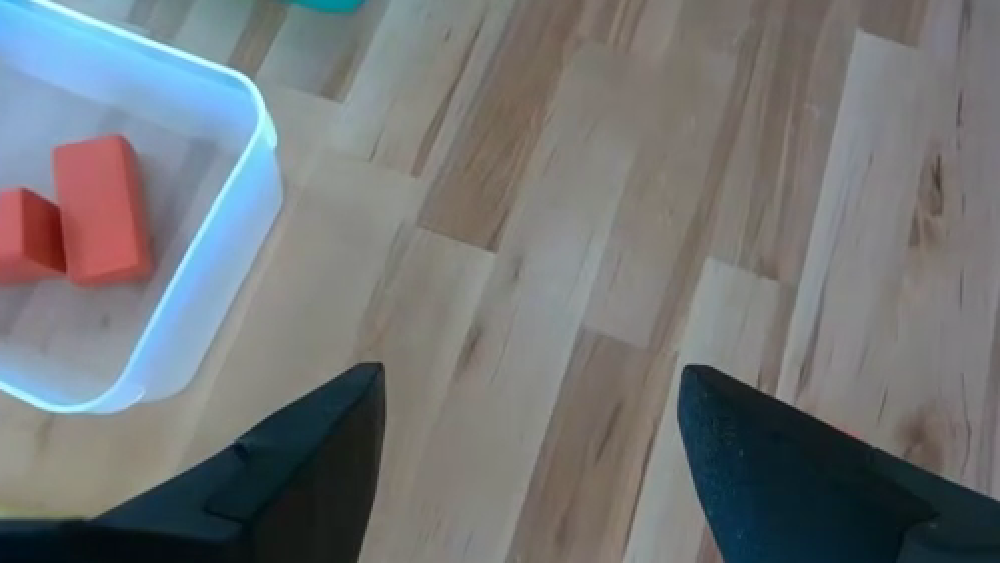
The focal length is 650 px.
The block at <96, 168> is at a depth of 0.26 m.
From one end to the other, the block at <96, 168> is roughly 0.06 m.
